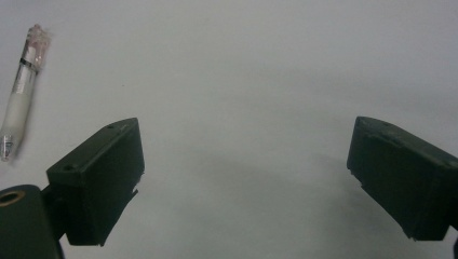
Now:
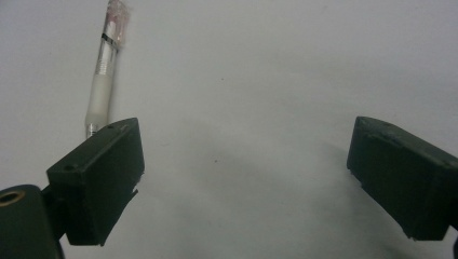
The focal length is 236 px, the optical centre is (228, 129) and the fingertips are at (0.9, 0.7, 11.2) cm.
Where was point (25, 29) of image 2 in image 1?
out of view
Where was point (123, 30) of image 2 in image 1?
[43, 54]
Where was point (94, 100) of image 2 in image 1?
[10, 116]
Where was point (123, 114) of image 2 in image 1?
[41, 126]
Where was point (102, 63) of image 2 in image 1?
[19, 83]
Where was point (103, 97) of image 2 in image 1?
[19, 113]
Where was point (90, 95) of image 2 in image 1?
[6, 112]
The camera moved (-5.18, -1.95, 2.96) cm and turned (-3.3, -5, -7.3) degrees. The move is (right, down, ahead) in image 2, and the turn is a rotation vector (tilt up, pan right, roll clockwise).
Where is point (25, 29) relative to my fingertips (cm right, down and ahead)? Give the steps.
In image 1: out of view, so can't triangulate
Estimated depth ≈ 22.6 cm
Right of the camera ≈ -19.7 cm
Down from the camera ≈ -9.7 cm
Offset = (right, down, depth) − fingertips = (-19.7, -9.7, 22.6) − (0.9, 0.7, 11.2) = (-20.6, -10.4, 11.4) cm
If I closed now, would that point be between the fingertips? no
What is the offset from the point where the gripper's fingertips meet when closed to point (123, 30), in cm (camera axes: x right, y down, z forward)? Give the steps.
In image 1: (43, 54)
Lens distortion: small
Without the rotation = (43, 54) rotated by (3.3, 5, 7.3) degrees = (82, 23)
Parallax in x = 82 − 123 = -41 px
Pixels from centre = 82 − 228 = -146 px
Depth = (focal length × move right − pixels from centre × move ahead) / parallax = (236 × (-5.18) − (-146) × 2.96) / (-41) = (-1222.48 − (-432.16)) / (-41) = -790.32 / (-41) = 19.3 cm
Right of the camera = (x − centre x) × depth / focal length = (123 − 228) × 19.3 / 236 = -8.6 cm
Down from the camera = (y − centre y) × depth / focal length = (30 − 129) × 19.3 / 236 = -8.1 cm
Offset = (right, down, depth) − fingertips = (-8.6, -8.1, 19.3) − (0.9, 0.7, 11.2) = (-9.5, -8.8, 8.1) cm
If I closed now, would that point be between the fingertips? no
